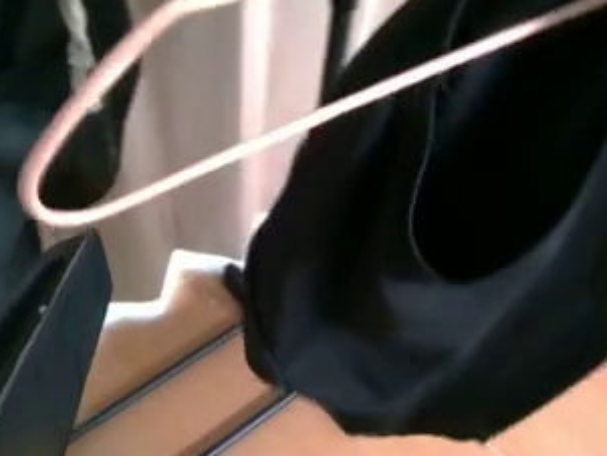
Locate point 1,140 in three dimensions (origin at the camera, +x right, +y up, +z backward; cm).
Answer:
(-15.7, 4.5, -34.4)

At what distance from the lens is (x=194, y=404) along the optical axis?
1145mm

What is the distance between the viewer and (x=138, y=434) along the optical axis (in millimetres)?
1105

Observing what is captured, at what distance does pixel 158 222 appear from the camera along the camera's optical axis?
1.16 metres

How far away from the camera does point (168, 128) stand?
0.98 meters

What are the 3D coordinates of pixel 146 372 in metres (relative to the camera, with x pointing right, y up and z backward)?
(-0.285, -0.262, -1.174)

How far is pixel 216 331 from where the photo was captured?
48.47 inches

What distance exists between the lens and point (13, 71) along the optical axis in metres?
0.38

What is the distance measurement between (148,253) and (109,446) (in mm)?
341

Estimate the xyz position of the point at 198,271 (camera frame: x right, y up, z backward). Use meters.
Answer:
(-0.211, -0.088, -1.315)

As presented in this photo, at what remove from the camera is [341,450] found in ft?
3.67

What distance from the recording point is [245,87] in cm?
92.6

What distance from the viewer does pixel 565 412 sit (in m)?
1.19
